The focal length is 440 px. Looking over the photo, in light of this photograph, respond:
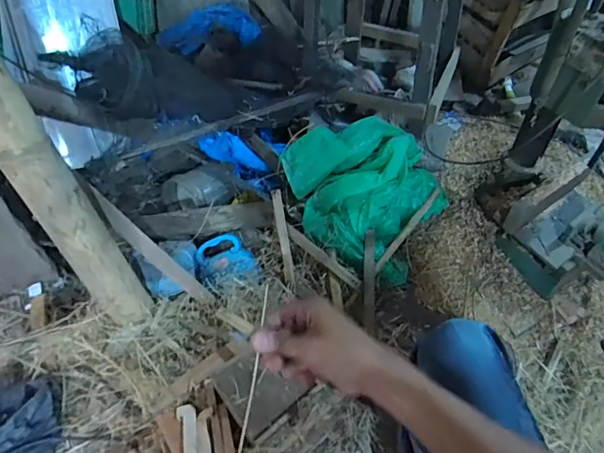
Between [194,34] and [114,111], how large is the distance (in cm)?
48.0

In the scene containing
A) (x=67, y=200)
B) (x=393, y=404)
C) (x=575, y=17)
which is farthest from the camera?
(x=67, y=200)

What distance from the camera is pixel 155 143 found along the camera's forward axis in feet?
3.219

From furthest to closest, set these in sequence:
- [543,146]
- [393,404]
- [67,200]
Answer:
[543,146], [67,200], [393,404]

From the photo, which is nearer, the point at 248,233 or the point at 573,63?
the point at 573,63

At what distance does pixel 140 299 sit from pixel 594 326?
38.72 inches

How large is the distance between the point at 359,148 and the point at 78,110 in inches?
24.66

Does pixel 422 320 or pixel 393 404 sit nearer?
pixel 393 404

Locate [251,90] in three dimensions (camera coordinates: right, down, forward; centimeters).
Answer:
(-12.1, -34.9, 109.3)

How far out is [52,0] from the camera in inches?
39.73

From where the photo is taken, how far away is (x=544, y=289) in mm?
948

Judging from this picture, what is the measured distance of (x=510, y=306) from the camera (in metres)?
0.952

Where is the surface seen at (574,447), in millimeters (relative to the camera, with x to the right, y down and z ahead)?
(513, 410, 808)

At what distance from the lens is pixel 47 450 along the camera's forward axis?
0.872 meters

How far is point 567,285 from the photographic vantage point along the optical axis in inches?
38.13

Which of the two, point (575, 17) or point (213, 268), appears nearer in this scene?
point (575, 17)

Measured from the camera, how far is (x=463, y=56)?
4.688 ft

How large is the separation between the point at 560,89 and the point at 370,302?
57.6cm

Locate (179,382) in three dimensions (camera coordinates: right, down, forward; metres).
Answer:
(-0.196, 0.253, 0.781)

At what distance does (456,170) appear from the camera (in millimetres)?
1158

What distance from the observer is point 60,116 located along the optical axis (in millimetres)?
995

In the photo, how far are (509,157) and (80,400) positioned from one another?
1.023m

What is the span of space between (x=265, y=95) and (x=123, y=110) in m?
0.338
